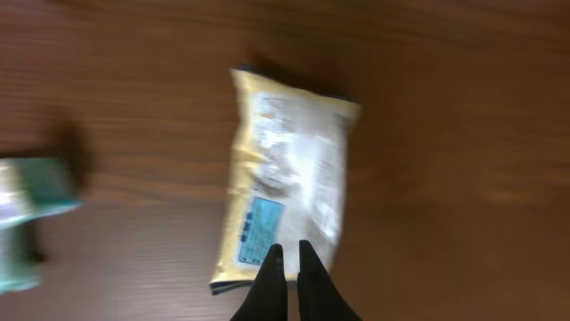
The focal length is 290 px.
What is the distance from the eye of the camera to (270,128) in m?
0.28

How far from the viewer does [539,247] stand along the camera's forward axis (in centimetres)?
38.0

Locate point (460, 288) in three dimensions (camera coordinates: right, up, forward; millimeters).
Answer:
(223, -162, 360)

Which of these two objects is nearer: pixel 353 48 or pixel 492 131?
pixel 353 48

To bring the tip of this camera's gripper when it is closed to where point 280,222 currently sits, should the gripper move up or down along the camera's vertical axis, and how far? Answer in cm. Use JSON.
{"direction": "down", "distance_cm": 2.7}

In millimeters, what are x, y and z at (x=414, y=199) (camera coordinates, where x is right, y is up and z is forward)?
(161, -49, 350)

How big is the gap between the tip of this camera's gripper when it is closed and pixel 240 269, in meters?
0.20

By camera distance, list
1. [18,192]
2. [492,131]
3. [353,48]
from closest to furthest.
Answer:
[18,192]
[353,48]
[492,131]

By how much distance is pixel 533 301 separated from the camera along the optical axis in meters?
0.38

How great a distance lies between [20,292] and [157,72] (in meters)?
0.26

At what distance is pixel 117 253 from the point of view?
29.5cm

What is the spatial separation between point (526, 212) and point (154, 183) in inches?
18.29

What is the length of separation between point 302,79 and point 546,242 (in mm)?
390

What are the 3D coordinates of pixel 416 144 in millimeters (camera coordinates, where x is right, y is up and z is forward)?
(164, 17, 352)

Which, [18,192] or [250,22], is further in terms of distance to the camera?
[250,22]

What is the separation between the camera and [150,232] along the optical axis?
300 mm

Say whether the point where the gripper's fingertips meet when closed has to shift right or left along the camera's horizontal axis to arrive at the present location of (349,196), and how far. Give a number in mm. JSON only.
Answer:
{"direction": "right", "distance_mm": 78}

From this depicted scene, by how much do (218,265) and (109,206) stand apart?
0.13m

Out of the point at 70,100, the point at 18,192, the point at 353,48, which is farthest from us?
the point at 353,48

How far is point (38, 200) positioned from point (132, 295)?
0.13 m

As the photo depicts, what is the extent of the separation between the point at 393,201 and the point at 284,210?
0.470 feet

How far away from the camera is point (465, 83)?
0.36 meters

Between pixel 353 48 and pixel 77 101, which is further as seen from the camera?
pixel 353 48

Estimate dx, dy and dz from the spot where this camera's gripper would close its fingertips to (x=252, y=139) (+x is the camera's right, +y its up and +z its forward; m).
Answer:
(-0.030, 0.054, 0.194)

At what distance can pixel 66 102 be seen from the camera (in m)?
0.29

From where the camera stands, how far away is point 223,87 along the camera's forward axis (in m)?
0.31

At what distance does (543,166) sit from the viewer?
0.38 metres
